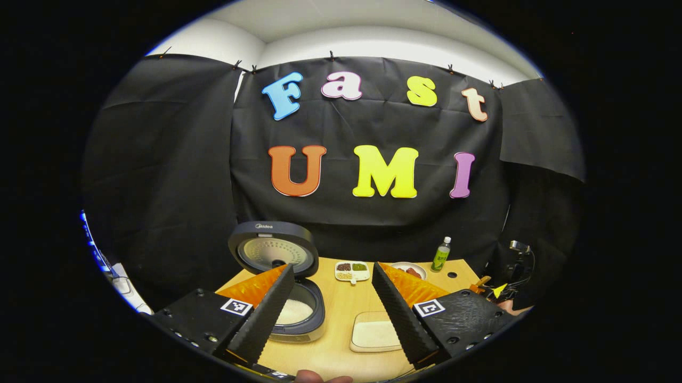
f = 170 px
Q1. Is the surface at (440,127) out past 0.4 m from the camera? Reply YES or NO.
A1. YES.

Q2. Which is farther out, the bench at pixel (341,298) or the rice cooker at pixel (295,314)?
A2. The bench.

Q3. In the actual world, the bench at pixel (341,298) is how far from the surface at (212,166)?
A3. 0.916 m.

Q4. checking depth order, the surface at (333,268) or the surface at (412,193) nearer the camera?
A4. The surface at (333,268).

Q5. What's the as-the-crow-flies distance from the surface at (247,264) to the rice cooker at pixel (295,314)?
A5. 0.218 m.

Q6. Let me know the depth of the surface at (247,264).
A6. 0.376 m.

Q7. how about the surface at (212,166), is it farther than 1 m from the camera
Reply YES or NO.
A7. NO.

